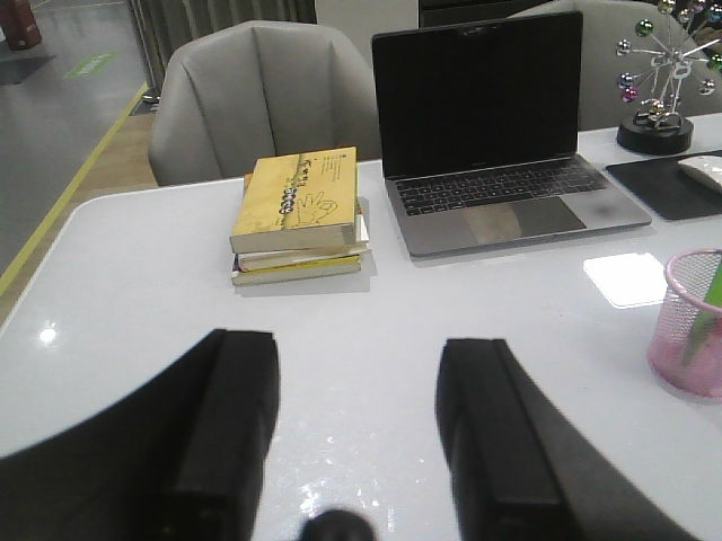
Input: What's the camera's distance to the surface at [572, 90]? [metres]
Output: I'd say 0.814 m.
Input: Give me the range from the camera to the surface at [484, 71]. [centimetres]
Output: I'd say 78.8 cm.
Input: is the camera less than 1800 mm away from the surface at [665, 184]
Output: yes
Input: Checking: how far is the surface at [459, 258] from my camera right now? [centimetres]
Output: 66.6 cm or so.
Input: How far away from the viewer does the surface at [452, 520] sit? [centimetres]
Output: It's about 40.1 cm away.
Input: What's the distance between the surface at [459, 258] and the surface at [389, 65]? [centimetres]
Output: Estimated: 29.6 cm.
